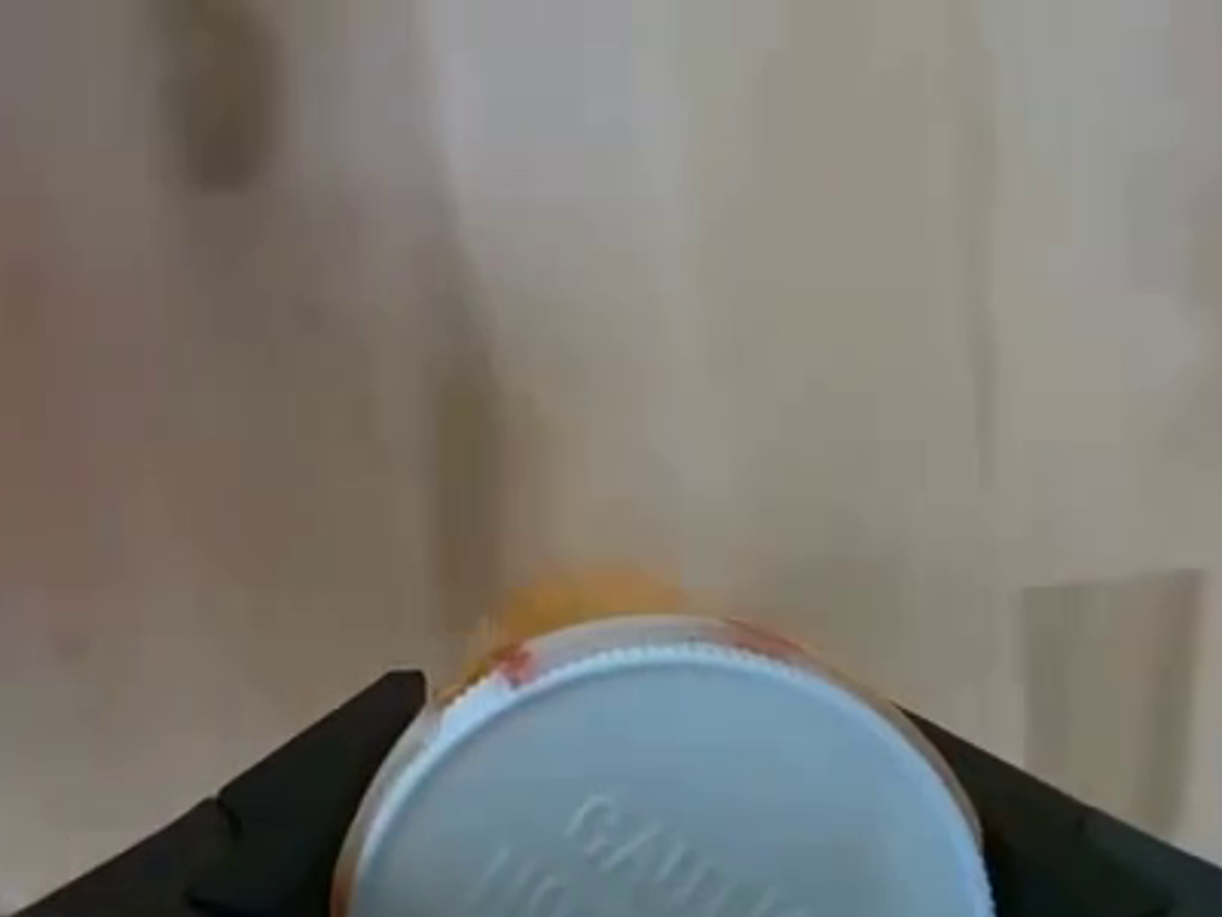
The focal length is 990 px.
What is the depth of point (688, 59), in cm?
15.1
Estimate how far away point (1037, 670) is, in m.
0.166
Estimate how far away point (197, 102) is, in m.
0.147
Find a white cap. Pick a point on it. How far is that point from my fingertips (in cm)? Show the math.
Where the fingertips would meet: at (632, 732), depth ≈ 11.0 cm
White cap: at (667, 912), depth ≈ 6.9 cm
Ahead = object depth - fingertip depth = 6.9 - 11.0 = -4.1 cm
Right of the fingertips ≈ -0.1 cm
Down from the fingertips ≈ 0.6 cm
Straight-line distance = √(ahead² + right² + down²) = √((-4.1)² + (-0.1)² + 0.6²) = 4.1 cm
